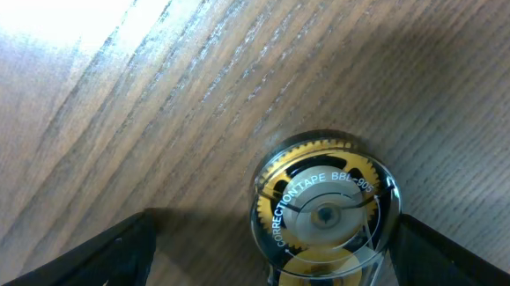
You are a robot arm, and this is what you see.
Need to know: does aligning with the correction tape located at x=326, y=207 require a leftward move of the jaws?
no
